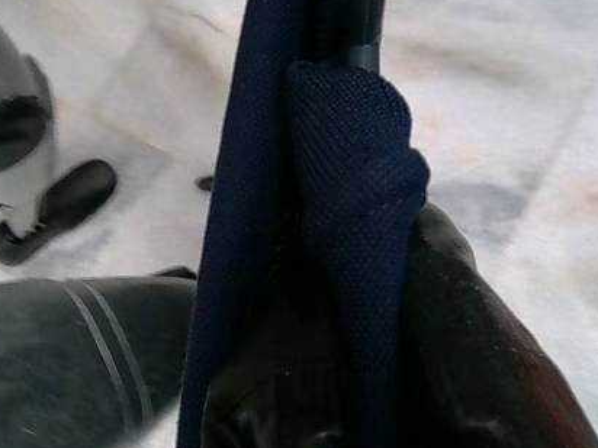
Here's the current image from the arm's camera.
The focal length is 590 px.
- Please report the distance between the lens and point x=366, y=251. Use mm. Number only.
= 65
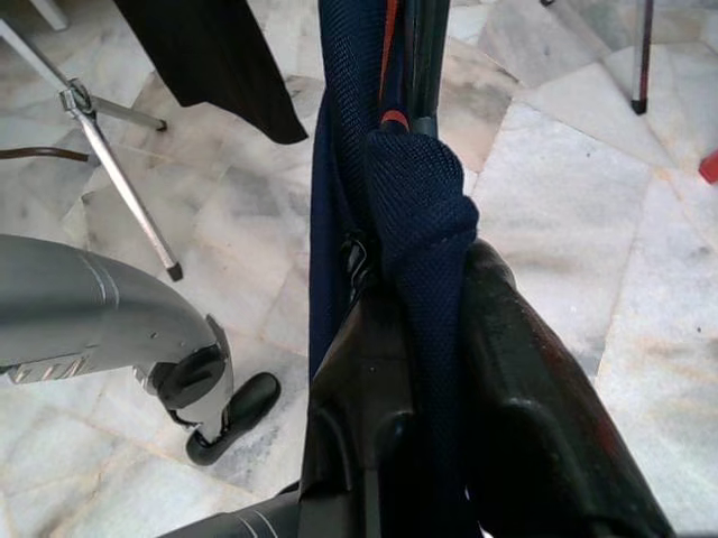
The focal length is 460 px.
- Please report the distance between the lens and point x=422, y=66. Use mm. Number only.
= 95
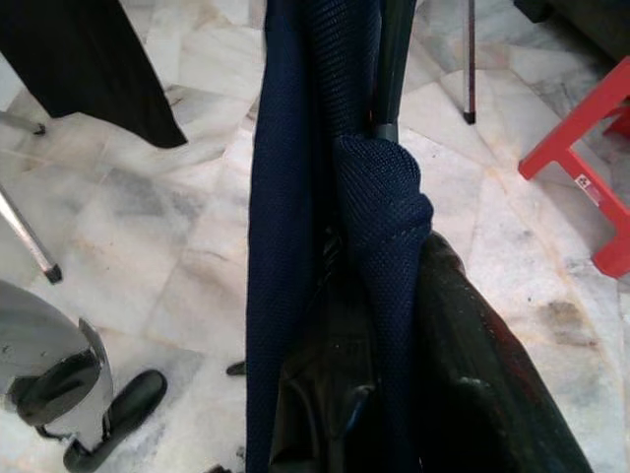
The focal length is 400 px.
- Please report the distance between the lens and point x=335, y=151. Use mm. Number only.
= 83
